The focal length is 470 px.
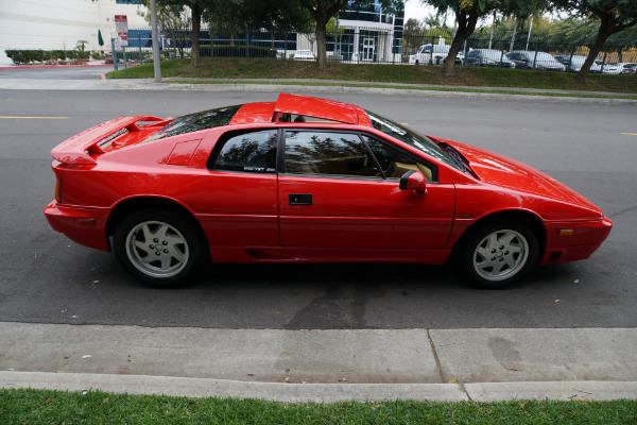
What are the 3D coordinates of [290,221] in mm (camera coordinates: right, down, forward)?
(-227, 73, 3814)

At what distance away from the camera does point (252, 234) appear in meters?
3.88

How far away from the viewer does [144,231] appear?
3904 millimetres

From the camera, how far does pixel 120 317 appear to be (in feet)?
12.0

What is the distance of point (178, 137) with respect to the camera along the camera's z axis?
13.0 feet

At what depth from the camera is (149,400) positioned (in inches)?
103

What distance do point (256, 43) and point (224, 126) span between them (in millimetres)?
25137

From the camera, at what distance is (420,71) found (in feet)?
79.9

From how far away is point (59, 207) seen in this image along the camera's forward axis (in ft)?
13.0

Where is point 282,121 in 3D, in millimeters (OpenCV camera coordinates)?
(-300, -764, 3982)

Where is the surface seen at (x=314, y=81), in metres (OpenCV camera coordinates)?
(-0.16, -5.79, 20.89)

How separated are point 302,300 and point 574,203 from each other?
247 centimetres

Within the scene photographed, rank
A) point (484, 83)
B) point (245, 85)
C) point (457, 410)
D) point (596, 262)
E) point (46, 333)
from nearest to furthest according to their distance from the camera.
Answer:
point (457, 410), point (46, 333), point (596, 262), point (245, 85), point (484, 83)

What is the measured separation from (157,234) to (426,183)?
2.25 metres

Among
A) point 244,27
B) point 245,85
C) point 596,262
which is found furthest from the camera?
point 244,27

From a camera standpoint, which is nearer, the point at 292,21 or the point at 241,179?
the point at 241,179

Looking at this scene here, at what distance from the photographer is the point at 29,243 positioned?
4859 mm

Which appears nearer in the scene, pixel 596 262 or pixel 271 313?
pixel 271 313

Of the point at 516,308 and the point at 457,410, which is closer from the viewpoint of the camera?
the point at 457,410

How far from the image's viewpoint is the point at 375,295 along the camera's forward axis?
4.07m

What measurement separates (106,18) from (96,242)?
5773 cm

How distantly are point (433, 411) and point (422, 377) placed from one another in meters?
0.47

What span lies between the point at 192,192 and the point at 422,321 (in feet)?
6.83
